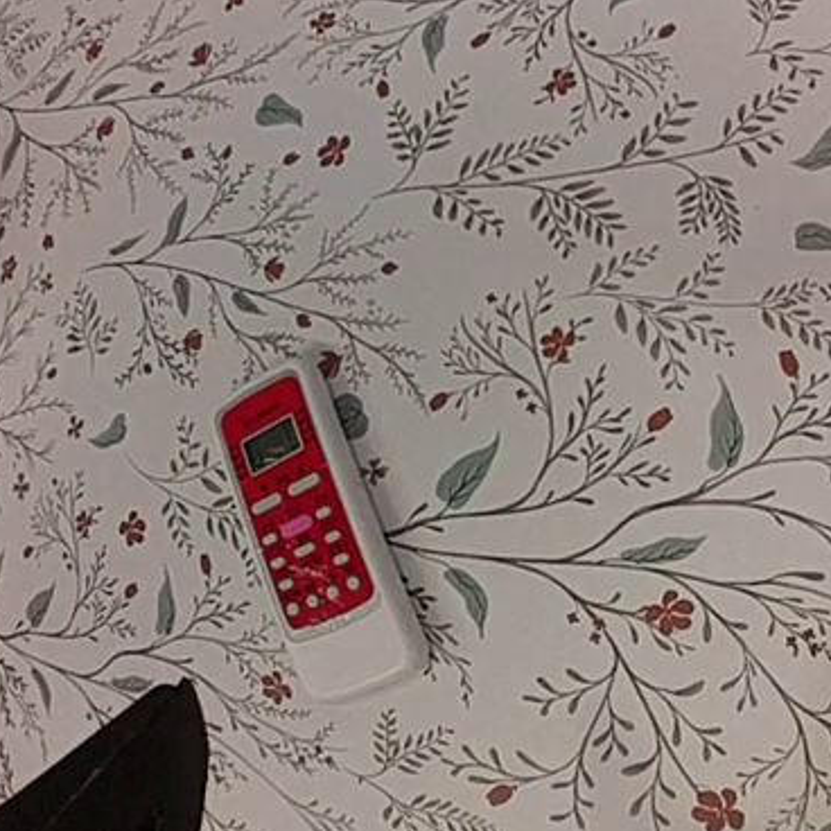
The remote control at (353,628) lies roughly 19.1 cm from the fingertips.
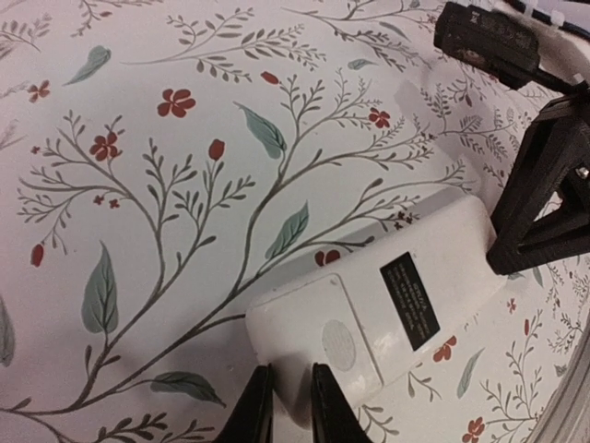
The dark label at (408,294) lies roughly 5.5 cm from the fingertips.
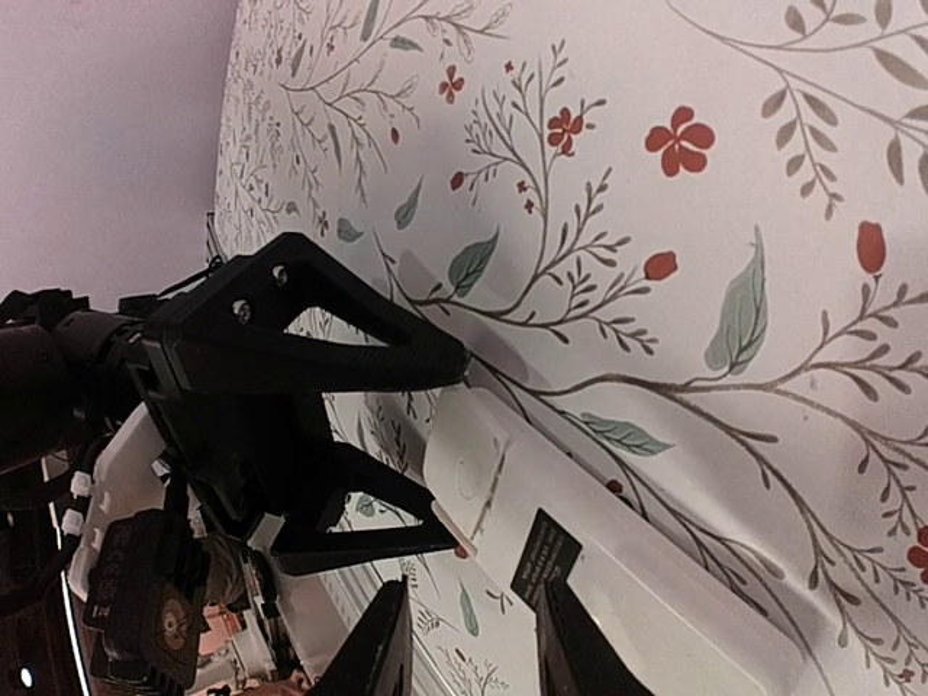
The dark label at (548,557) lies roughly 4.0 cm from the fingertips.
